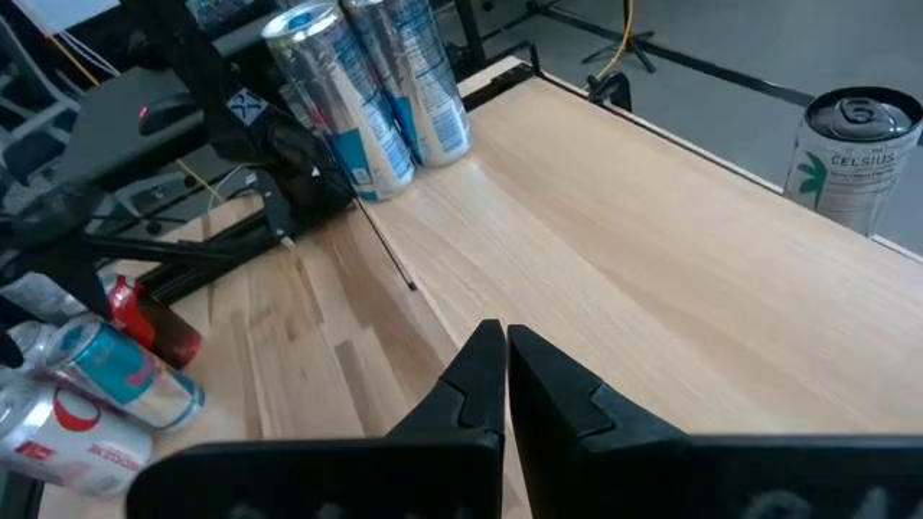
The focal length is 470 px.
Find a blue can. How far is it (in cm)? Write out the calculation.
Position in the image: (97, 359)
Edge pixels: (55, 334), (194, 413)
Size in the image = √((194 - 55)² + (413 - 334)²) = 160 px
Actual size ≈ 13.7 cm
Depth = focal length × actual size / size in the image = 470 × 13.7 / 160 = 40.2 cm
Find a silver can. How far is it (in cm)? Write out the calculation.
Position in the image: (322, 59)
Edge pixels: (312, 118), (378, 82)
Size in the image = √((378 - 312)² + (118 - 82)²) = 75 px
Actual size ≈ 5.0 cm
Depth = focal length × actual size / size in the image = 470 × 5.0 / 75 = 31.3 cm
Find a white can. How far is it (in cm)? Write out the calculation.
Position in the image: (72, 446)
Edge pixels: (55, 483), (83, 399)
Size in the image = √((83 - 55)² + (483 - 399)²) = 89 px
Actual size ≈ 7.0 cm
Depth = focal length × actual size / size in the image = 470 × 7.0 / 89 = 37.0 cm
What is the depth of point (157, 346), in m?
0.479
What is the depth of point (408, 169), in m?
0.360
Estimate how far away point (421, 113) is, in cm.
33.5
